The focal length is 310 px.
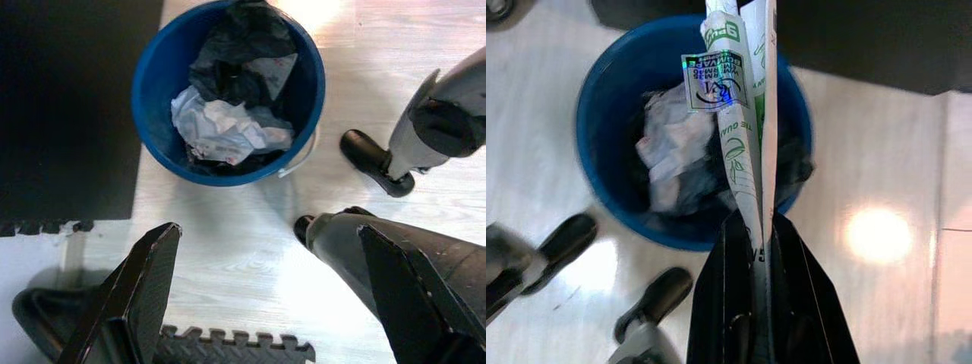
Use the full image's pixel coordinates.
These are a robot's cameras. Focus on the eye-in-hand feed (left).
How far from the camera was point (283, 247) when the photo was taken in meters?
0.67

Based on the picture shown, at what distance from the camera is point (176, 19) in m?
0.49

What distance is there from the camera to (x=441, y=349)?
0.07m

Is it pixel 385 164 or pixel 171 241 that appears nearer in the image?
pixel 171 241

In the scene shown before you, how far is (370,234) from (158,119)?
0.47 m

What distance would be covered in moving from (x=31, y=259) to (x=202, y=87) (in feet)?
1.49

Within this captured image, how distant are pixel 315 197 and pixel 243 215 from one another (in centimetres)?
16.3

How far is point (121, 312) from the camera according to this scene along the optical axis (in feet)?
0.22

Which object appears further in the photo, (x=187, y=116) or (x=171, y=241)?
(x=187, y=116)

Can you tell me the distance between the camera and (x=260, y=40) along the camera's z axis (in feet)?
1.65

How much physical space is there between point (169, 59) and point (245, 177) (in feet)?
0.85

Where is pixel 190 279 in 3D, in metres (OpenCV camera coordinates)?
(-0.122, 0.216, 0.674)

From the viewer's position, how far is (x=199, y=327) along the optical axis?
661 mm

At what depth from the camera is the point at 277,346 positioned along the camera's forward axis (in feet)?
2.13

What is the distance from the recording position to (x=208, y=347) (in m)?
0.65

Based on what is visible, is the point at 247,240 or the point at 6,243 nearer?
the point at 6,243

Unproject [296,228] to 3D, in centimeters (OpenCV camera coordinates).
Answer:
(10.7, 10.1, 66.0)
